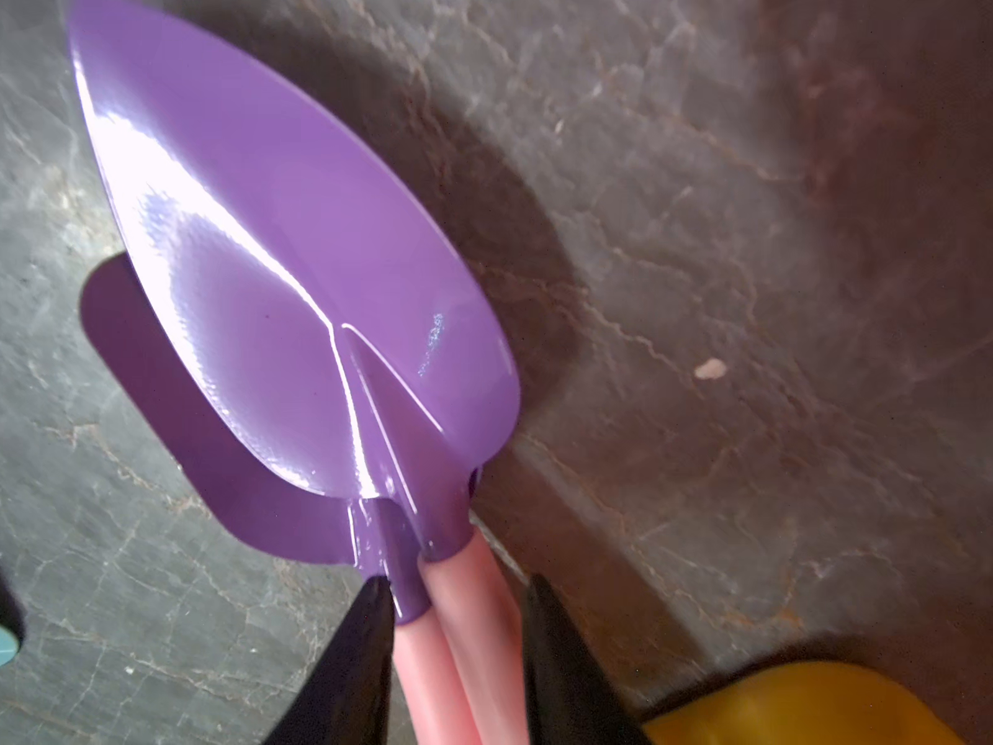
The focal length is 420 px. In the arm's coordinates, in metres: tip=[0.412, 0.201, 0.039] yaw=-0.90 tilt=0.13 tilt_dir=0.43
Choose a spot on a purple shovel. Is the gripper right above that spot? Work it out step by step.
Purple shovel: pixel (321, 306)
Going straight down, the gripper lands at: (454, 596)
Offset right in the image ≈ -0.029 m
Offset up in the image ≈ 0.060 m
Image right, in the arm's axes = (cos(yaw), sin(yaw)) = (cos(-0.90), sin(-0.90)) = (0.622, -0.783)
Image up, in the arm's axes = (-sin(yaw), cos(yaw)) = (0.783, 0.622)
Move = offset right * image right + offset up * image up = -0.029 * (0.622, -0.783) + 0.060 * (0.783, 0.622) = (0.029, 0.060) m
New position = tip + move = (0.412, 0.201) + (0.029, 0.060) = (0.441, 0.261) m
Distance to move = sqrt(0.029^2 + 0.060^2) = 0.067 m
Lined up (within 0.02 m)? 0.067 >= 0.02, so no
